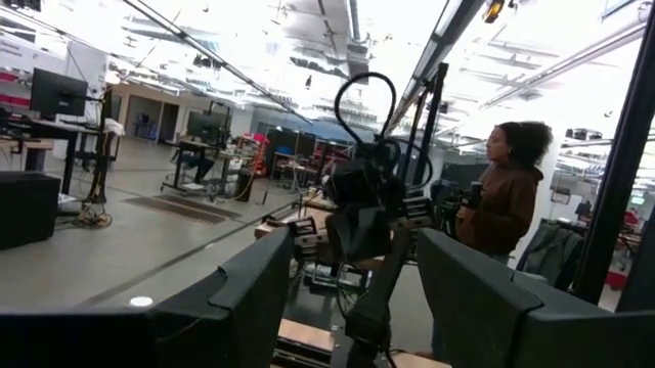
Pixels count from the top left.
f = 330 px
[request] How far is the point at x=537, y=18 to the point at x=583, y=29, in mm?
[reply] About 438 mm.
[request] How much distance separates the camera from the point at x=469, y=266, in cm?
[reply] About 7.6 cm.
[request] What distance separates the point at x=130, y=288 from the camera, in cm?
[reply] About 238.9 cm.
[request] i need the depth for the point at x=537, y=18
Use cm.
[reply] About 314.2 cm.
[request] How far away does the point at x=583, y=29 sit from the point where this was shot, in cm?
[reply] About 311.8 cm.
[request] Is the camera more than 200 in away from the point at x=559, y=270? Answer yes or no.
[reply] No.
